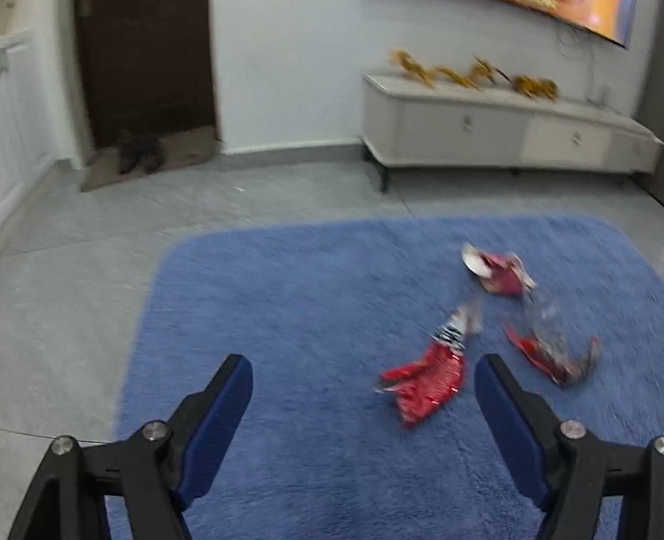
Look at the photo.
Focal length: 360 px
What distance separates the surface at (620,36) from the camera? No need to be exact.

Approximately 106 cm.

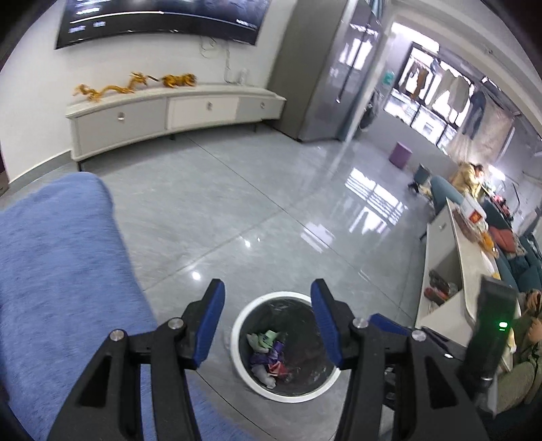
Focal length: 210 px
What distance separates the surface at (382,259) from the camera? No need to be exact.

Approximately 106 cm.

